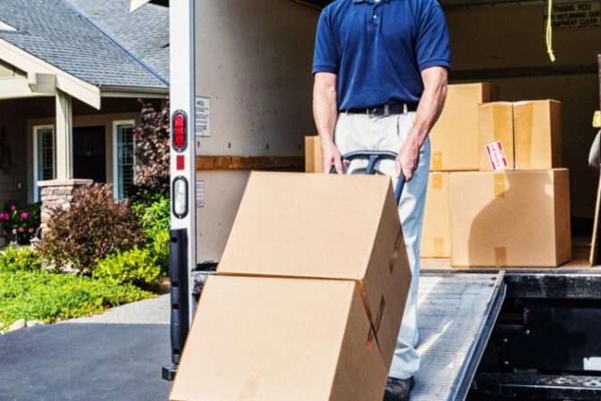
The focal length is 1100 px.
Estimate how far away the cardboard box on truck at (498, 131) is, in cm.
500.8
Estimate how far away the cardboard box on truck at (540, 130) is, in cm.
492.6
